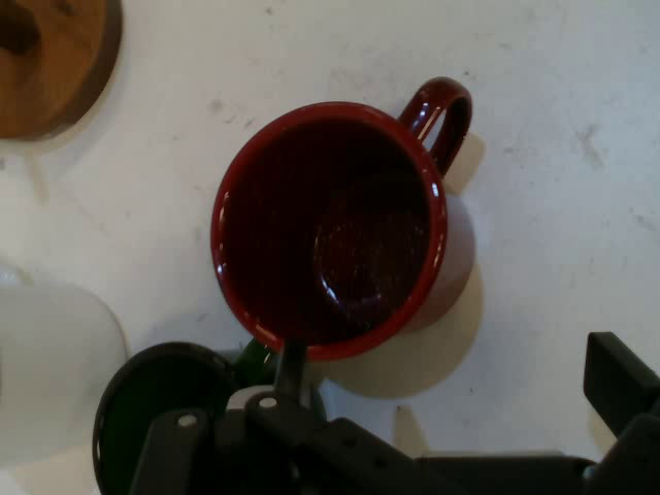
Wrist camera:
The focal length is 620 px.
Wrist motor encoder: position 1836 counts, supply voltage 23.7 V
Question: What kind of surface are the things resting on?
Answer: A white, slightly scuffed surface

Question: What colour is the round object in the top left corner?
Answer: Brown

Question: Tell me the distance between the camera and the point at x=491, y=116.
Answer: Around 301 millimeters.

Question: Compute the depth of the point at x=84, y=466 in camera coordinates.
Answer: Close to 385 millimeters.

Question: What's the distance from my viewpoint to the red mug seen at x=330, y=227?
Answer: The camera is 328 millimeters from the red mug seen at x=330, y=227.

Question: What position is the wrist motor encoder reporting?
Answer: The wrist motor encoder is reporting a position of 1836 counts.

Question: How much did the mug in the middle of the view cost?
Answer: I can't tell its price from the photo.

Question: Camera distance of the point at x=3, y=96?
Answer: I'd estimate 421 millimeters.

